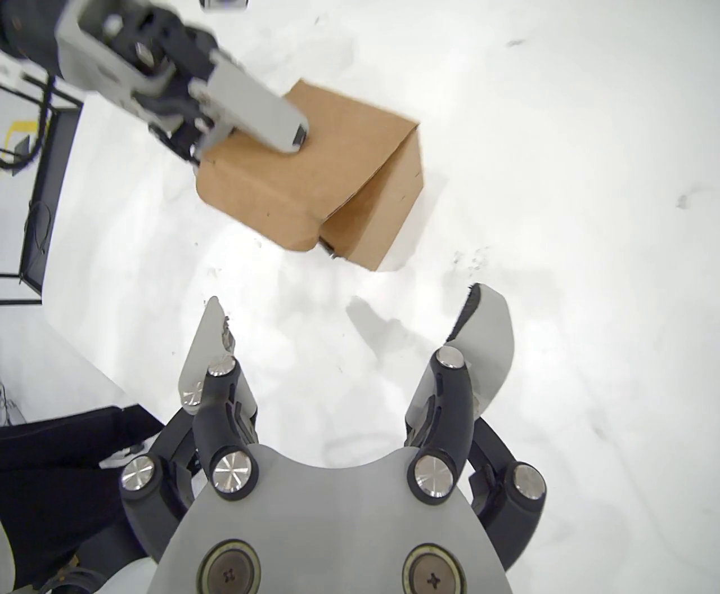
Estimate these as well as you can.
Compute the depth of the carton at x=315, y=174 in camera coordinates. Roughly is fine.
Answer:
125mm
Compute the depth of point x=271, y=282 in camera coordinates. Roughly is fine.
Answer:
261mm
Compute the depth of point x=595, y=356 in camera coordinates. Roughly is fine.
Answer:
168mm
